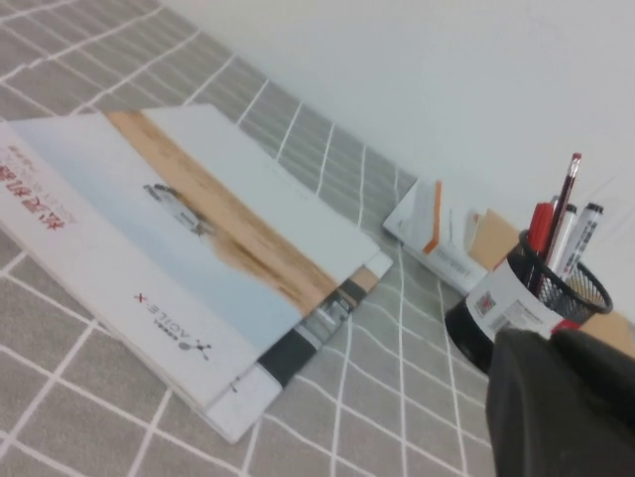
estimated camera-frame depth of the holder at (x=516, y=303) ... 469 millimeters.
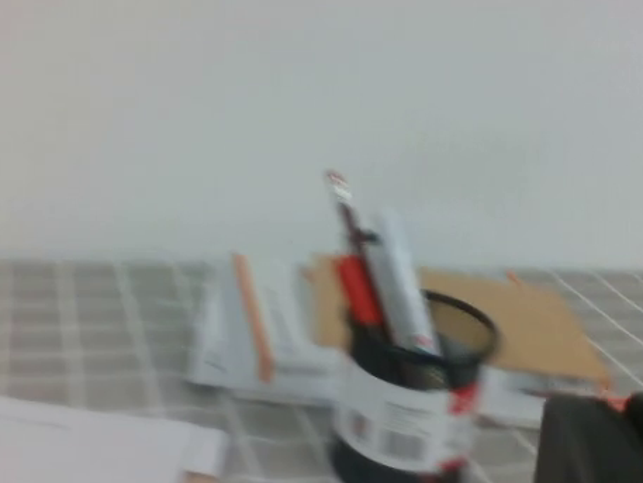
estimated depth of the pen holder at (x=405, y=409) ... 467 millimeters.
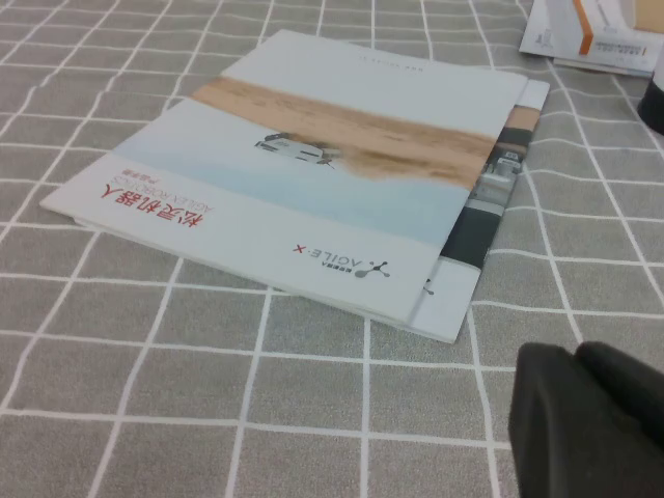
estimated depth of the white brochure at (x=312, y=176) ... 375 millimeters.
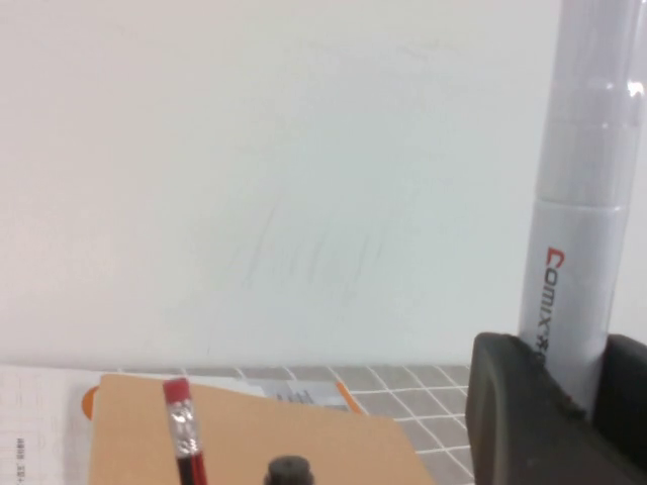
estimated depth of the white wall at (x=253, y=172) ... 436 millimeters.
